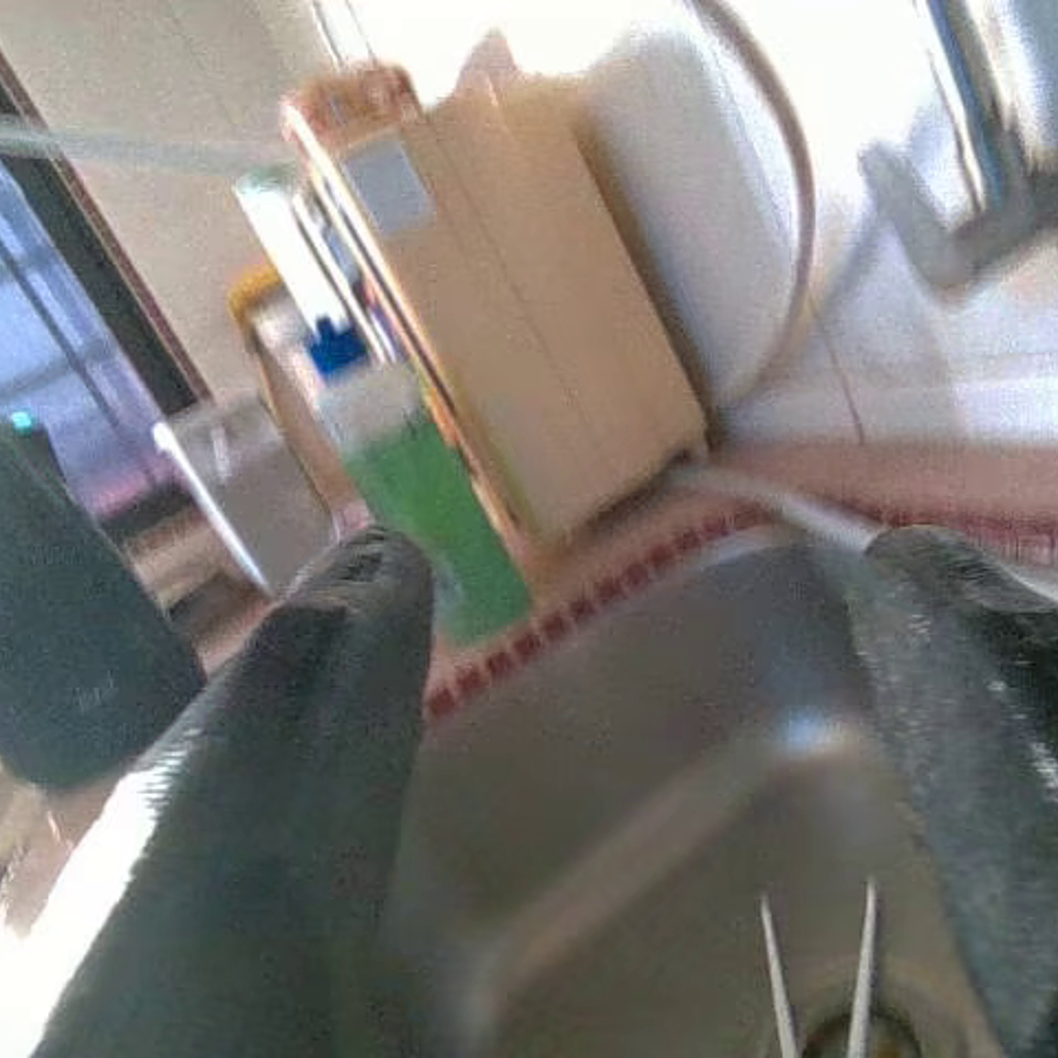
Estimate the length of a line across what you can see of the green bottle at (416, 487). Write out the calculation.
Physical size: about 16.3 cm
Edge pixels: (351, 371), (495, 628)
Apparent size = sqrt((495 - 351)^2 + (628 - 371)^2) = 295 px
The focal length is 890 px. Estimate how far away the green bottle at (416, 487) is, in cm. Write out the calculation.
Depth = focal length * physical size / apparent size = 890 * 16.3 / 295 = 49.2 cm
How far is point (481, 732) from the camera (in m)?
0.475
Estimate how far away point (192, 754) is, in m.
0.065
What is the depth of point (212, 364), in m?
1.016
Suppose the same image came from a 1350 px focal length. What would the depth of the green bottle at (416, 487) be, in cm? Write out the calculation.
Depth = focal length * physical size / apparent size = 1350 * 16.3 / 295 = 74.6 cm
